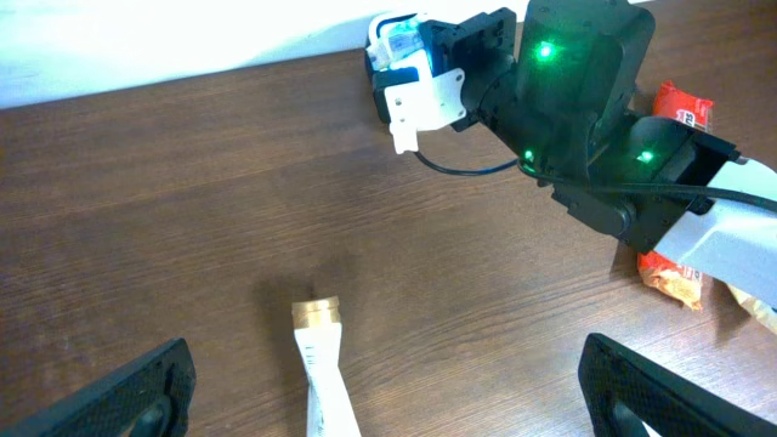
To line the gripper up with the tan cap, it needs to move 75 millimeters left.
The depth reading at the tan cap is 387 millimeters.
